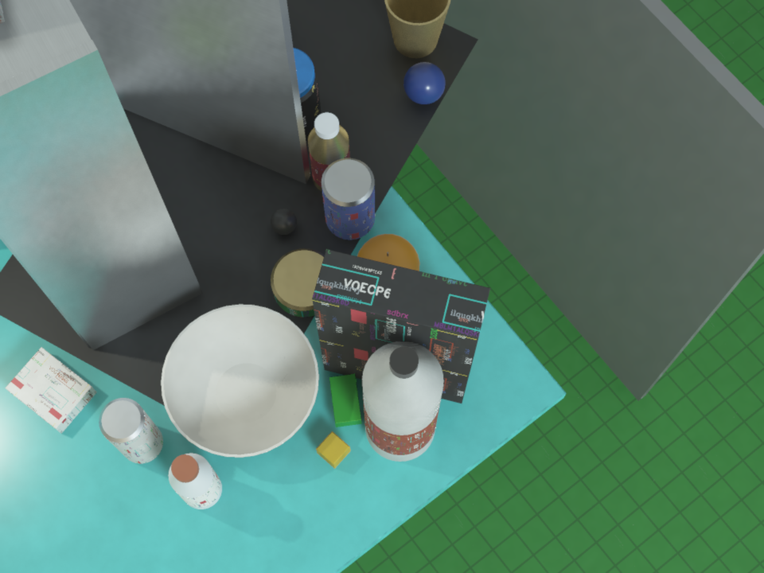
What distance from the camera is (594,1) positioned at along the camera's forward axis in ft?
5.276

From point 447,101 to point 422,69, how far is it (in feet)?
2.146

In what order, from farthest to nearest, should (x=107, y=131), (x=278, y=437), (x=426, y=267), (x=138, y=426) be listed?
1. (x=426, y=267)
2. (x=278, y=437)
3. (x=138, y=426)
4. (x=107, y=131)

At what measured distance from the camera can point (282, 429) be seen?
1526mm

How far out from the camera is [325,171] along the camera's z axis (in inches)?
60.43

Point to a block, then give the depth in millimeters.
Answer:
(333, 450), 1513 millimeters

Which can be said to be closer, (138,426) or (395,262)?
(138,426)

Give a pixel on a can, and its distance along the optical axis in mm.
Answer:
(297,281), 1578 mm

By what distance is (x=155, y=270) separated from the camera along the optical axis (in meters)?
1.467

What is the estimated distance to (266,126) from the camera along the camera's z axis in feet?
5.042

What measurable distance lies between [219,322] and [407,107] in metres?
0.406

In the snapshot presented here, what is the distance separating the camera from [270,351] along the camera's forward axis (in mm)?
1571

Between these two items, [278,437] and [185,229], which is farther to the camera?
[185,229]

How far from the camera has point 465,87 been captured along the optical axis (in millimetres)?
2182

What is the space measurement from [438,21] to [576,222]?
2.033 feet

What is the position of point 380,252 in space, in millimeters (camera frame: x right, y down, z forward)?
(-2, -43, 1549)

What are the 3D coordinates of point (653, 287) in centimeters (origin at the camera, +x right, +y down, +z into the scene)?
(44.6, 0.2, 202.3)

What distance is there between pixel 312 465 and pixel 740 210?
2.138 ft

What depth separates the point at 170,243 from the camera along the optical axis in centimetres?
142.2
